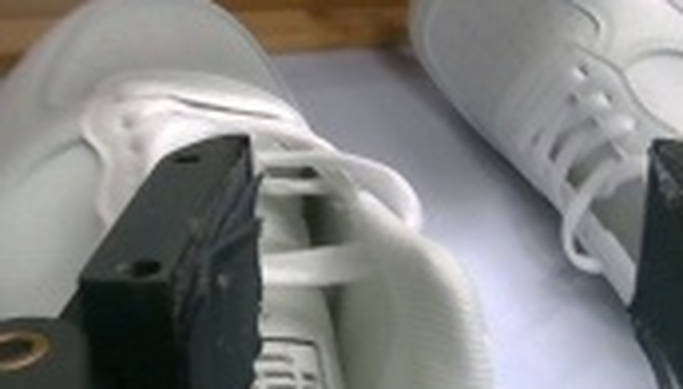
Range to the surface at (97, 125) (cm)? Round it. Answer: 21 centimetres
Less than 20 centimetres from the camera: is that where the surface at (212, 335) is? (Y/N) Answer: Y
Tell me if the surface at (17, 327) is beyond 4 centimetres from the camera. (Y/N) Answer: Y
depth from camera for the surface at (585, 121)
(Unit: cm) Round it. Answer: 34 centimetres
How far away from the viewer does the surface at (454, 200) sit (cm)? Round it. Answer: 37 centimetres
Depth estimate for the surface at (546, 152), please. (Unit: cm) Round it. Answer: 36 centimetres
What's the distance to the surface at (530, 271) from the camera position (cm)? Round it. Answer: 35 centimetres
